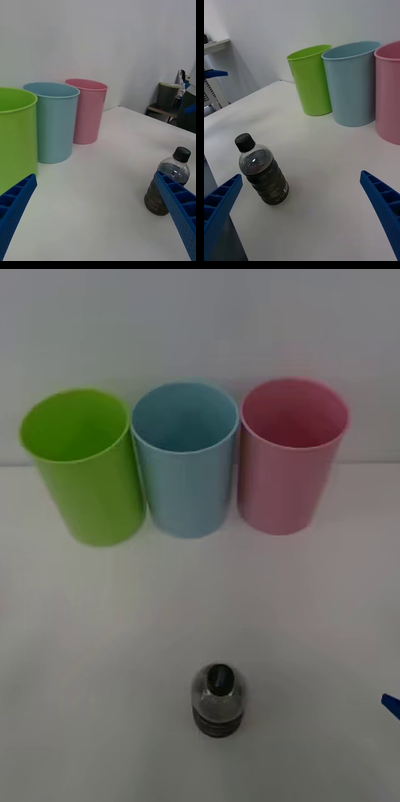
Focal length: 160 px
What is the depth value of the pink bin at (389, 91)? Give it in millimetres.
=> 353 mm.
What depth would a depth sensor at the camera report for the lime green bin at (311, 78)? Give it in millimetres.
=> 535 mm.
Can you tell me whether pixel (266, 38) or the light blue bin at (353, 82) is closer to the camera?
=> The light blue bin at (353, 82).
